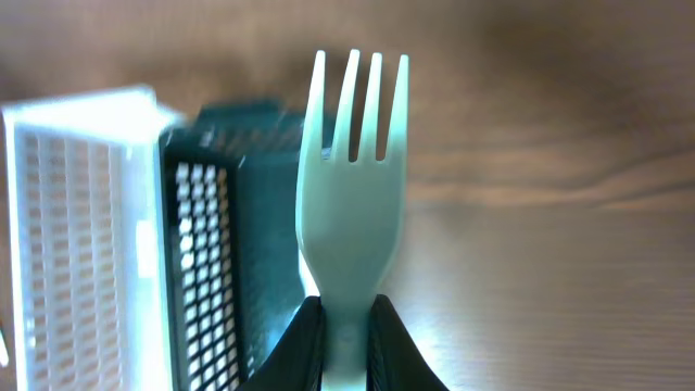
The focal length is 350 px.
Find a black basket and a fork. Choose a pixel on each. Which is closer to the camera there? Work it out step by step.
Black basket: pixel (235, 289), depth ≈ 29.2 cm
Fork: pixel (343, 223), depth ≈ 8.9 cm
Compare the depths: 8.9 < 29.2
Closer: fork
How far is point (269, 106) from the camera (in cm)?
21.1
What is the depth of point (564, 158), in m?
0.258
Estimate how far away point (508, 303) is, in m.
0.267
